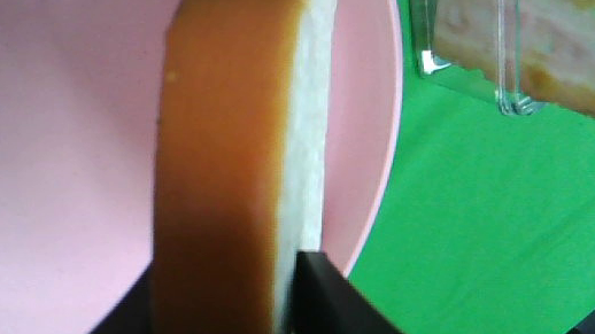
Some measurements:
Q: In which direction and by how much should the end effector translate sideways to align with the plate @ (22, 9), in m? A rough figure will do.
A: left: 0.06 m
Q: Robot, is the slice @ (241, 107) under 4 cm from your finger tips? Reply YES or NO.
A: NO
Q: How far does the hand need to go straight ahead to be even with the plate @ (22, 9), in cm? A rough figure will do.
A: 5 cm
